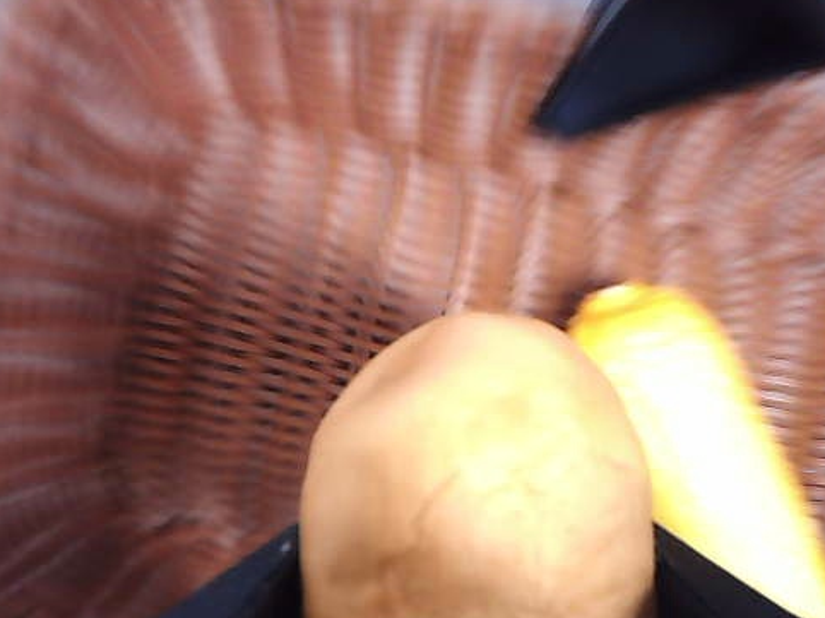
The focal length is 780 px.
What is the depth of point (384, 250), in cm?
23.5
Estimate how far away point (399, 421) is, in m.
0.097
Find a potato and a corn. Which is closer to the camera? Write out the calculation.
Potato: pixel (478, 576), depth: about 9.1 cm
Corn: pixel (711, 456), depth: about 23.5 cm
Depths: 9.1 < 23.5
Closer: potato
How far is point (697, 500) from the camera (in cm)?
23.4
